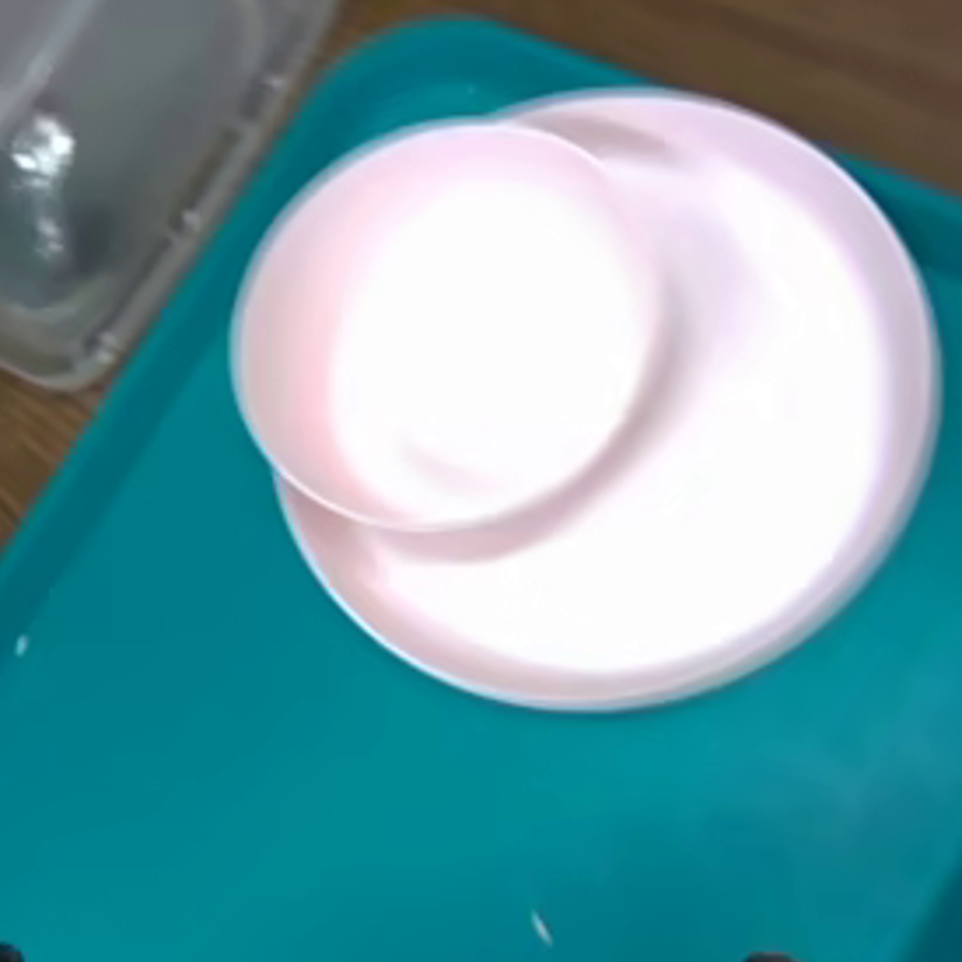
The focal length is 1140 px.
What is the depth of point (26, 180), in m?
0.358
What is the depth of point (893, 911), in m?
0.285
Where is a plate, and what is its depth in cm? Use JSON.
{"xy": [606, 603], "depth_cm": 32.1}
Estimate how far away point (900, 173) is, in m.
0.320
